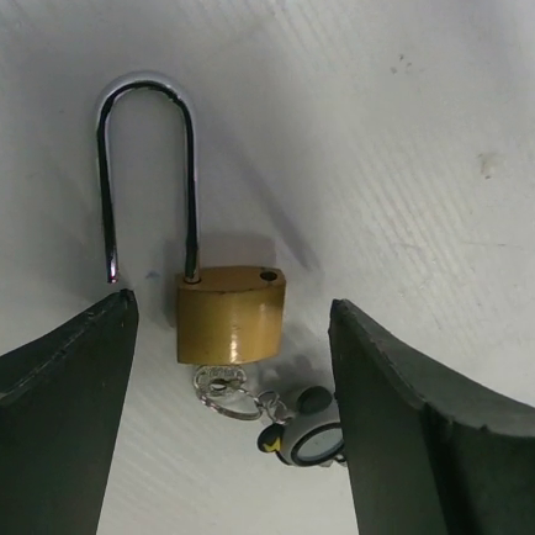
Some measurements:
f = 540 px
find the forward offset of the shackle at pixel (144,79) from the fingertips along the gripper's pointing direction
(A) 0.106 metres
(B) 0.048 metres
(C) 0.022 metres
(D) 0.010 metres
C
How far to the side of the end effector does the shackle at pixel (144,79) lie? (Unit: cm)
left: 1.8 centimetres
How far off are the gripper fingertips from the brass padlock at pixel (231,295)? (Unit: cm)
1.0 centimetres
